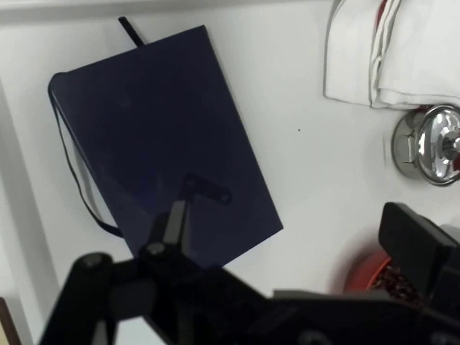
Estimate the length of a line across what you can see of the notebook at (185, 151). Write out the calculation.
True size ≈ 14.0 cm
Endpoints: (97, 186), (244, 129)
Size in the image = sqrt((244 - 97)^2 + (186 - 129)^2) = 158 px
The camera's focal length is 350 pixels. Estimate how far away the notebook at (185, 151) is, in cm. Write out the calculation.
Distance = focal length * true size / size in the image = 350 * 14.0 / 158 = 31.0 cm
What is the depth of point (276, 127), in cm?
37.2
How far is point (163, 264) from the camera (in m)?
0.11
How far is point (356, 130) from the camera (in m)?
0.41
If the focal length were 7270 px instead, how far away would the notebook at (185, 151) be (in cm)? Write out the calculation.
Distance = focal length * true size / size in the image = 7270 * 14.0 / 158 = 644.2 cm
